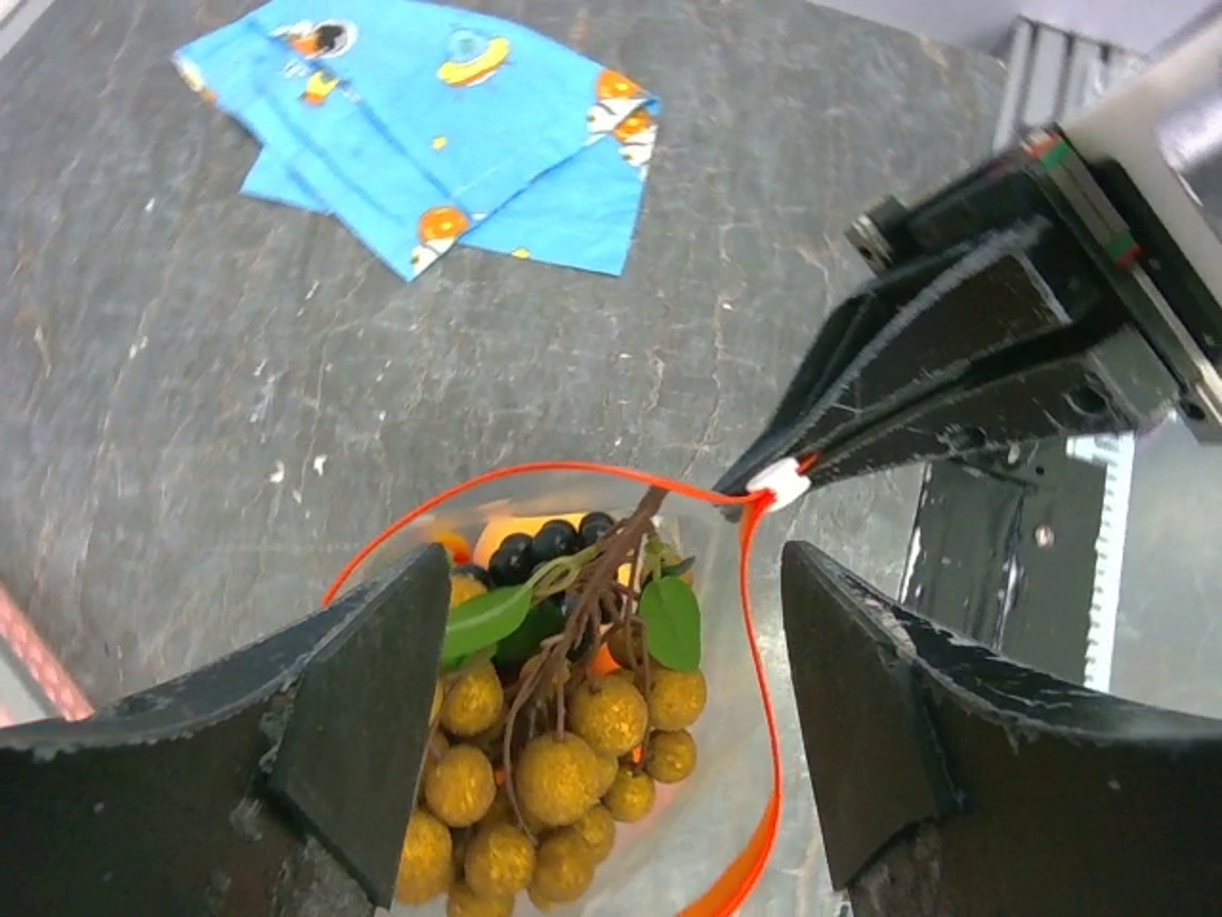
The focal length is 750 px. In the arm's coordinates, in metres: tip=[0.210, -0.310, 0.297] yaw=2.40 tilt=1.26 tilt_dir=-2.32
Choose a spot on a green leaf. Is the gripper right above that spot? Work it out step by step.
Green leaf: at (669, 600)
Going straight down, the gripper lands at: (604, 631)
Gap right in the image ≈ 0.022 m
Gap up in the image ≈ 0.011 m
Image right, in the arm's axes = (cos(yaw), sin(yaw)) = (cos(2.40), sin(2.40)) = (-0.737, 0.675)
Image up, in the arm's axes = (-sin(yaw), cos(yaw)) = (-0.675, -0.737)
Move = gap right * image right + gap up * image up = 0.022 * (-0.737, 0.675) + 0.011 * (-0.675, -0.737) = (-0.024, 0.007) m
Target = tip + move = (0.210, -0.310) + (-0.024, 0.007) = (0.186, -0.303) m
Distance to move = sqrt((-0.024)^2 + 0.007^2) = 0.025 m
Lined up (within 0.02 m)? 0.025 >= 0.02, so no
